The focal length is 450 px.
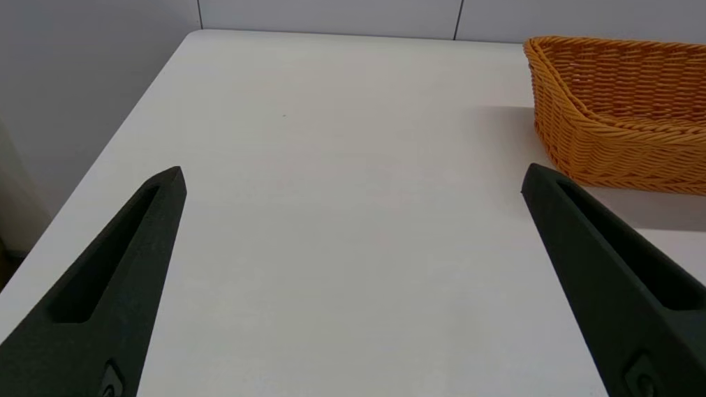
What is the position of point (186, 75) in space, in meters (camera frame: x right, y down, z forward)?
(-0.221, -0.164, 0.585)

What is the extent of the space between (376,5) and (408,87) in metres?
0.18

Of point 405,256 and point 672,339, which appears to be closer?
point 672,339

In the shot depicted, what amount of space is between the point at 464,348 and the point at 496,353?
0.02 meters

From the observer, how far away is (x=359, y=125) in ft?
1.73

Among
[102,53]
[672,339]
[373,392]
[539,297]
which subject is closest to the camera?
[672,339]

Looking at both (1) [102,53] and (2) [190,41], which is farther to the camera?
(1) [102,53]

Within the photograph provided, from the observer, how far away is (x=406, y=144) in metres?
0.50

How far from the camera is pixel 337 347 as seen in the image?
304mm

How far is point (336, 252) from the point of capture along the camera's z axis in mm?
370

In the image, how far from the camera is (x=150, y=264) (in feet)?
0.30

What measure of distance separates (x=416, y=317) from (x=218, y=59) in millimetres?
471

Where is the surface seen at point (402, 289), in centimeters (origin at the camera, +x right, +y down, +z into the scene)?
(3.7, 7.0, 34.8)

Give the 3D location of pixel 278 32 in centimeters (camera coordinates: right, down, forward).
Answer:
(-12.0, -26.8, 71.9)

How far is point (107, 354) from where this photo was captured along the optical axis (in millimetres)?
70

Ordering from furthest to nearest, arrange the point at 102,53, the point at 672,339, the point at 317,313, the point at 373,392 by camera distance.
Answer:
the point at 102,53 > the point at 317,313 > the point at 373,392 > the point at 672,339

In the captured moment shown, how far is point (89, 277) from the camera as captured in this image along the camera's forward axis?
0.08 m

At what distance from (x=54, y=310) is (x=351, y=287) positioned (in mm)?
281

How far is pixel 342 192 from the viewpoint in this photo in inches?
16.98

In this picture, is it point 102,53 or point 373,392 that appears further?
point 102,53

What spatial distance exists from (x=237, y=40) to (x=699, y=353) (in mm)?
705

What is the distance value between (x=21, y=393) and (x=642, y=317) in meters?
0.10

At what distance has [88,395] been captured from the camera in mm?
62
